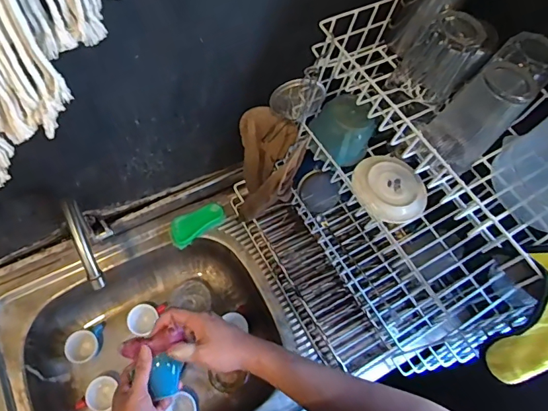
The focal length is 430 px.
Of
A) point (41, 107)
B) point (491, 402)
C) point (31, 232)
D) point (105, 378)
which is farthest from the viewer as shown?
point (491, 402)

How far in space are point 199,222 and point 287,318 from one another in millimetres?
262

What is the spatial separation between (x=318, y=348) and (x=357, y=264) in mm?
187

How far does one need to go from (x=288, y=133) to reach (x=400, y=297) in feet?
1.35

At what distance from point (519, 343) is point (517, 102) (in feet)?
0.93

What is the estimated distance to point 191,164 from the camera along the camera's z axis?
2.737ft

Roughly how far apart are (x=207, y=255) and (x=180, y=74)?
499mm

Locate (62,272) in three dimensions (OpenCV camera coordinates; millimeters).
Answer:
(-430, 136, 856)

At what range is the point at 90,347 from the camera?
2.955 ft

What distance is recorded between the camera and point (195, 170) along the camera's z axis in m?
0.87

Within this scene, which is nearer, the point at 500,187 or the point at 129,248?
the point at 500,187

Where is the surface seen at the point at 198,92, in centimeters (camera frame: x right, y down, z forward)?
(-11.9, -17.7, 66.4)

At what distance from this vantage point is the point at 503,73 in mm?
508

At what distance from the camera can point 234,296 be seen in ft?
3.30

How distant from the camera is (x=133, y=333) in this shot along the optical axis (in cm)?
89.7

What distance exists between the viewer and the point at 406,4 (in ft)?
2.10

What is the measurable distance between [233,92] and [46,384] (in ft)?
2.19

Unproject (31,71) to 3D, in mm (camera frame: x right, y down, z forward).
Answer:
(-223, -124, 374)

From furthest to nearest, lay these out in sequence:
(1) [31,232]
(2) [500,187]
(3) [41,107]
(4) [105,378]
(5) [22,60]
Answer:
(4) [105,378]
(1) [31,232]
(2) [500,187]
(3) [41,107]
(5) [22,60]

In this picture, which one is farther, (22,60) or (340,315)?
(340,315)

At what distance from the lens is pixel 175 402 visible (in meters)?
0.87

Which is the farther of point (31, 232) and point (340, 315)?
point (340, 315)

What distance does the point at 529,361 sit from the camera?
0.55 meters
